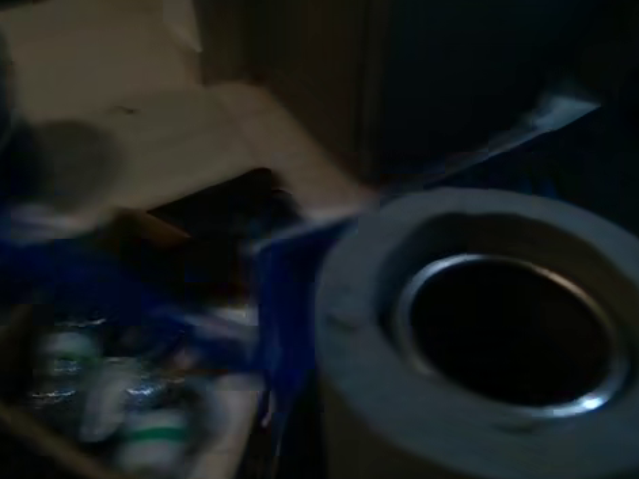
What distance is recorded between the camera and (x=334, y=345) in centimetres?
7.7

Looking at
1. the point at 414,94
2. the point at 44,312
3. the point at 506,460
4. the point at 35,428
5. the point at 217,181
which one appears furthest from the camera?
the point at 217,181

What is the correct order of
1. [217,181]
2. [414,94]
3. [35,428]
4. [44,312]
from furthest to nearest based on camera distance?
1. [217,181]
2. [414,94]
3. [44,312]
4. [35,428]

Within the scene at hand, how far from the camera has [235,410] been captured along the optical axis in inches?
25.65

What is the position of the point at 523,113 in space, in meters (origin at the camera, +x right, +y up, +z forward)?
(0.421, 0.261, 1.092)

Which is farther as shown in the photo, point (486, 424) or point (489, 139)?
point (489, 139)

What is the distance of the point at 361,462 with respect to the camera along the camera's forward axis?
74mm

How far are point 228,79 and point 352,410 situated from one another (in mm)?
1234

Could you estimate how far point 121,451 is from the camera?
2.058ft

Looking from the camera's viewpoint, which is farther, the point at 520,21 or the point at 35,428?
the point at 520,21

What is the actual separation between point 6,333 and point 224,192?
435 mm

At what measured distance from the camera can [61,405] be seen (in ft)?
2.145

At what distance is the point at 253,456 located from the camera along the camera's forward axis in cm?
59.8

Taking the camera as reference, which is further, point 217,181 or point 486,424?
point 217,181

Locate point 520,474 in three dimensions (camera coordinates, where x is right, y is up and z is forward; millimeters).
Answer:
(23, -26, 61)

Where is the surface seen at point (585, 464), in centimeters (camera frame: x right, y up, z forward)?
(3.0, -2.6, 6.2)

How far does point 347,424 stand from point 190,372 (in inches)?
24.98

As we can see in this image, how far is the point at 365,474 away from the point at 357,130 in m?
0.895

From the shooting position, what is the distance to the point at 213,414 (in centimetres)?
65.3

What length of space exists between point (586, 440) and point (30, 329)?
75.0 centimetres

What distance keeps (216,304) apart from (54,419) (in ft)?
0.757

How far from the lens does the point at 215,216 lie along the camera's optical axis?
0.976 m

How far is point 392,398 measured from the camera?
0.229ft
